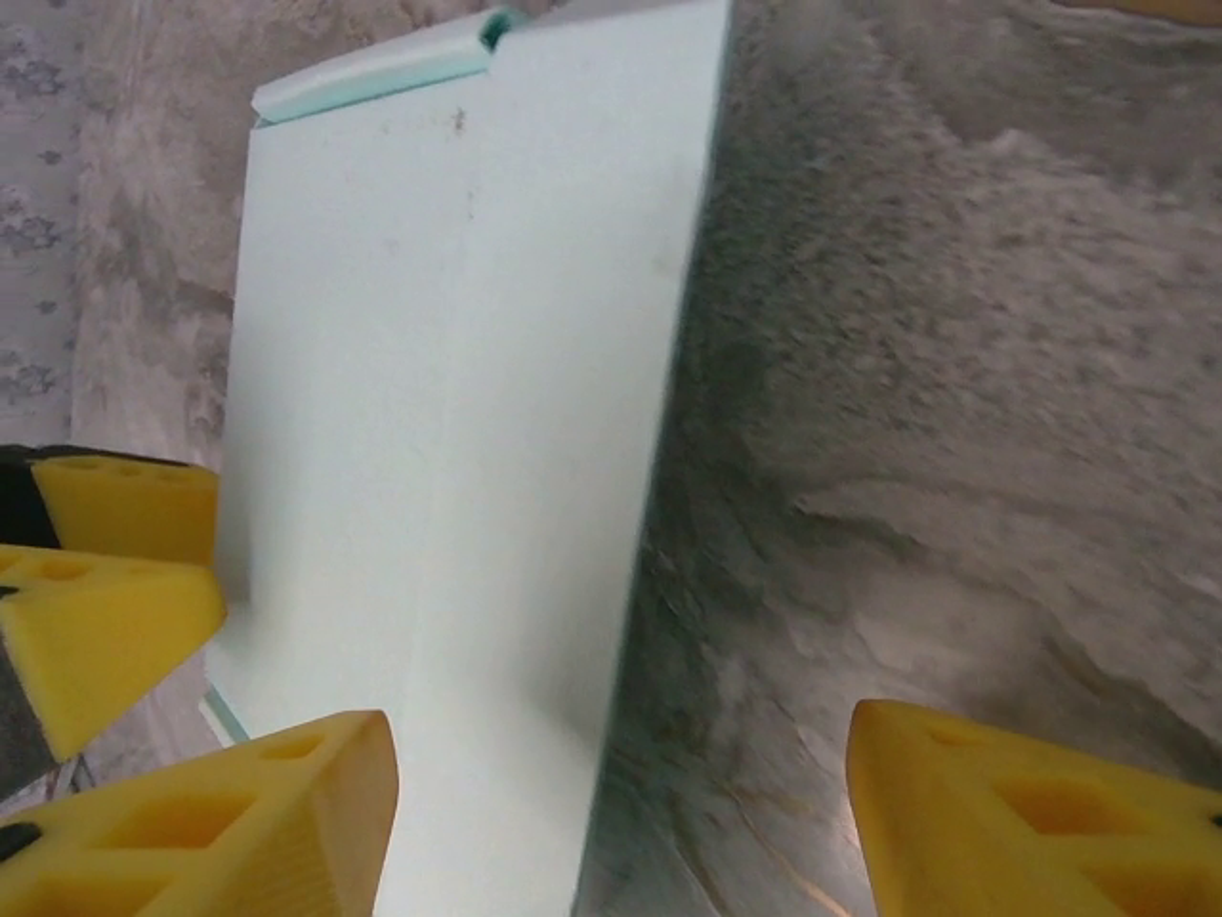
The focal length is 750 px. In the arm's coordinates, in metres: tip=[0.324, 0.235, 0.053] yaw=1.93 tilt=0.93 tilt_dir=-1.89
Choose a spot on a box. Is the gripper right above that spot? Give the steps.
Box: pixel (459, 421)
Where the gripper would land: (787, 692)
Gap right in the image ≈ -0.028 m
Gap up in the image ≈ 0.042 m
Image right, in the arm's axes = (cos(yaw), sin(yaw)) = (cos(1.93), sin(1.93)) = (-0.352, 0.936)
Image up, in the arm's axes = (-sin(yaw), cos(yaw)) = (-0.936, -0.352)
Move = gap right · image right + gap up · image up = -0.028 · (-0.352, 0.936) + 0.042 · (-0.936, -0.352) = (-0.029, -0.041) m
Target = tip + move = (0.324, 0.235) + (-0.029, -0.041) = (0.295, 0.194) m
Distance to move = √((-0.029)² + (-0.041)²) = 0.050 m
Lined up (within 0.02 m)? 0.050 ≥ 0.02, so no
